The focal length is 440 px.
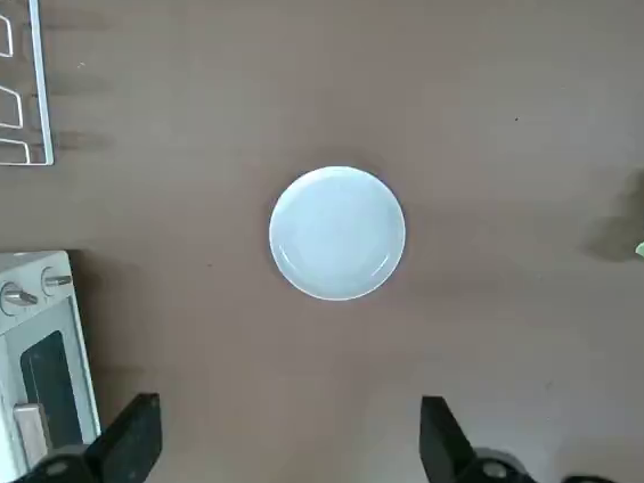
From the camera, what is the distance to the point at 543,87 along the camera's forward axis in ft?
1.945

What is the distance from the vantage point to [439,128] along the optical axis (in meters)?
0.600

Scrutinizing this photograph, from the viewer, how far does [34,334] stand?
1.679ft

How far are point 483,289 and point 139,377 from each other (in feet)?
1.732

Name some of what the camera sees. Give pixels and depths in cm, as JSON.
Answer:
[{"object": "larger grey dish", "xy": [339, 231], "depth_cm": 61.2}]

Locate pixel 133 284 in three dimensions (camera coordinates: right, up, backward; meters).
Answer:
(-0.271, -0.062, -0.630)

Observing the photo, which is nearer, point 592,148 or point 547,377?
point 592,148

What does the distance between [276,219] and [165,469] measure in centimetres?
44.4

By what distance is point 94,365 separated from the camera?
25.58 inches

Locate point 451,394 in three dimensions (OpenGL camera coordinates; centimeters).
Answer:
(19.8, -23.4, -66.7)

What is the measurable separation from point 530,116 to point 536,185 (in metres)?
0.092

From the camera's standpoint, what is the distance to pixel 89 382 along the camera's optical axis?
0.629 meters

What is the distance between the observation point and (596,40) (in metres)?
0.584

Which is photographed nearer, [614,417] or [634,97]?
[634,97]

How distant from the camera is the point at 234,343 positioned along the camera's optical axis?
0.647m

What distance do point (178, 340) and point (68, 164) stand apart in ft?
0.945

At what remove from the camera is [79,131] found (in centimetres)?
59.4
